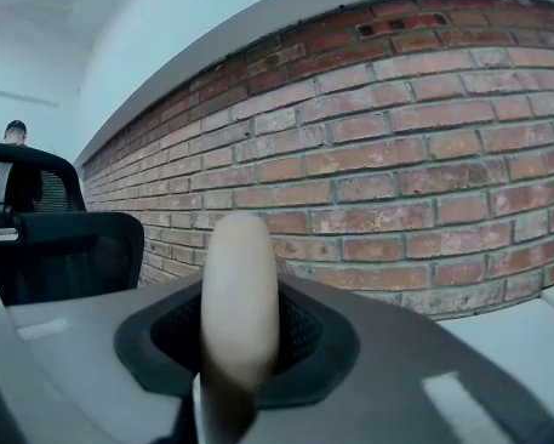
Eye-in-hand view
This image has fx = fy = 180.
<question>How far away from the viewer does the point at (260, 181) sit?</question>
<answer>about 430 mm</answer>
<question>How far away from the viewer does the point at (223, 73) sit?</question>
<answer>about 425 mm</answer>
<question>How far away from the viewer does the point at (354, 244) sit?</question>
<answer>about 369 mm</answer>
